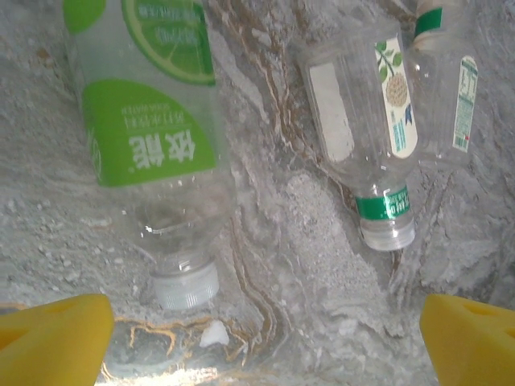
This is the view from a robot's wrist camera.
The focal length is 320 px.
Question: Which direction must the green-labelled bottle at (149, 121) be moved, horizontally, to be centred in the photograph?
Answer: Right

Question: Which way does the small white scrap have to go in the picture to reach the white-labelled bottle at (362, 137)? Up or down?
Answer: Up

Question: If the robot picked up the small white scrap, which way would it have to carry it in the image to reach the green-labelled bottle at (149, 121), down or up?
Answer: Up

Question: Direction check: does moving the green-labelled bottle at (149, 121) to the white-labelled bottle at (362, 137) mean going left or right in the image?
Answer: Right

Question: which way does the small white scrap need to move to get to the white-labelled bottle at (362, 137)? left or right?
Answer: Right

